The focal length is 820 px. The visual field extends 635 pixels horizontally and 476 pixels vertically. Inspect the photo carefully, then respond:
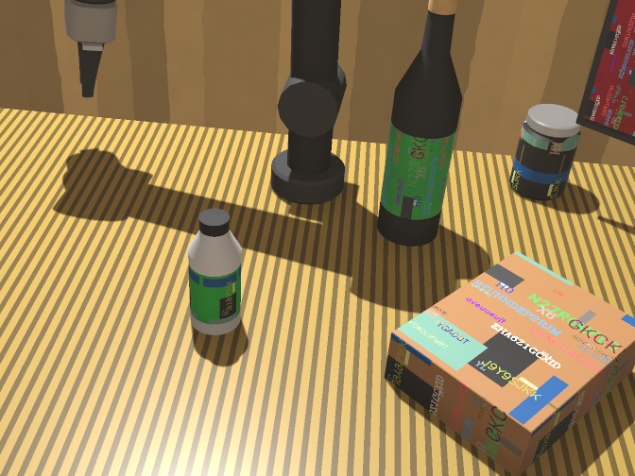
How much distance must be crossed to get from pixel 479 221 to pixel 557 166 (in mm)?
125

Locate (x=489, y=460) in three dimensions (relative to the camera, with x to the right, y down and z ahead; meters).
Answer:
(0.156, 0.202, 0.742)

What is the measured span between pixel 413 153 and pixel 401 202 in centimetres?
6.9

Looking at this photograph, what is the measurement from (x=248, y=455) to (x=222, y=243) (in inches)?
8.02

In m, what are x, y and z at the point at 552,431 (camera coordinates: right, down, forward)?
(0.211, 0.174, 0.737)

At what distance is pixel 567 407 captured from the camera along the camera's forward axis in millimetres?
735

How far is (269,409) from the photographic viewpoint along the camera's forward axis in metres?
0.773

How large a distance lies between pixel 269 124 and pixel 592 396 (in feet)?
2.282

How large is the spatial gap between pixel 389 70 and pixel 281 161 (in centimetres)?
26.1

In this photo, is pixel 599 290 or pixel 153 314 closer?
pixel 153 314

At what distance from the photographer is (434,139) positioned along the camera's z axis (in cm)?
91.1

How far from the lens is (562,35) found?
3.837 ft

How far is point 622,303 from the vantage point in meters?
0.936

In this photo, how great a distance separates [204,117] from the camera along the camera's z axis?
1.292 metres

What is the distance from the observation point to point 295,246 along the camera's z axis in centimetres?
98.4

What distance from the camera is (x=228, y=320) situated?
84.5 centimetres

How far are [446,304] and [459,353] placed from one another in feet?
0.228

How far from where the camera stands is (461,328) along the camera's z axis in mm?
792

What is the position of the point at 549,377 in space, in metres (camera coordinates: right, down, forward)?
(0.211, 0.127, 0.746)
